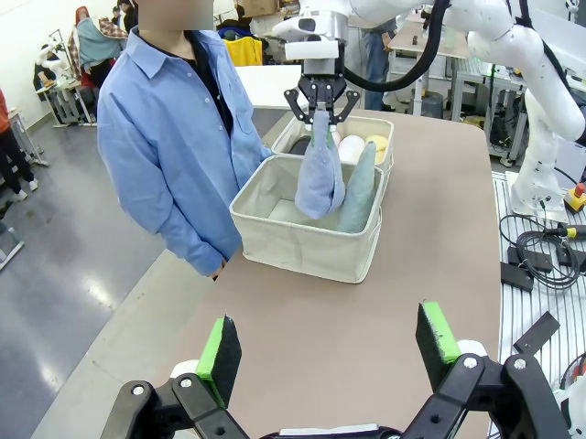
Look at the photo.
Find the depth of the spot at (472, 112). 2.74 m
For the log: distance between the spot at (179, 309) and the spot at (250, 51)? 2.60 m
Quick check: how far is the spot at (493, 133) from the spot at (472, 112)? 0.45 m
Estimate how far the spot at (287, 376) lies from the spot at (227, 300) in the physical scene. 0.21 m
